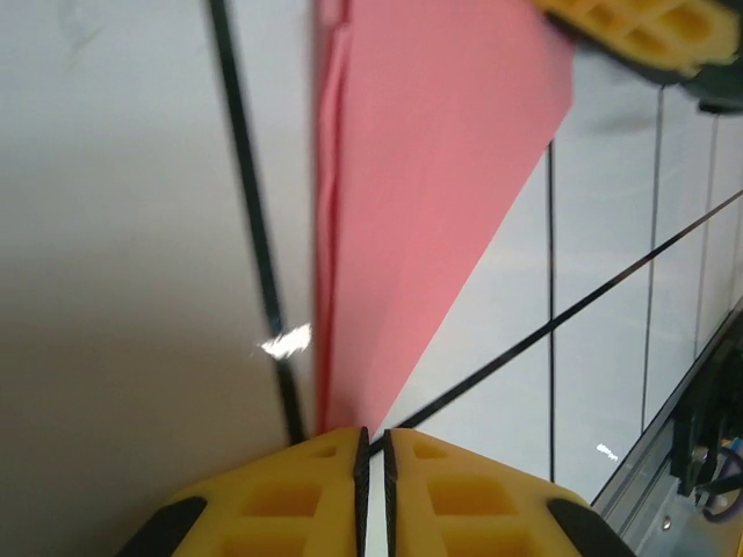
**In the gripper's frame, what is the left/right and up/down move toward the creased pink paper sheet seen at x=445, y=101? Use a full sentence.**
Aligning the claw with the creased pink paper sheet seen at x=445, y=101 in the gripper's own frame takes 15 mm right and 63 mm up.

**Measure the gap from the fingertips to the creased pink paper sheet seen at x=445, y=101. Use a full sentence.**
The creased pink paper sheet lies roughly 77 mm from the fingertips.

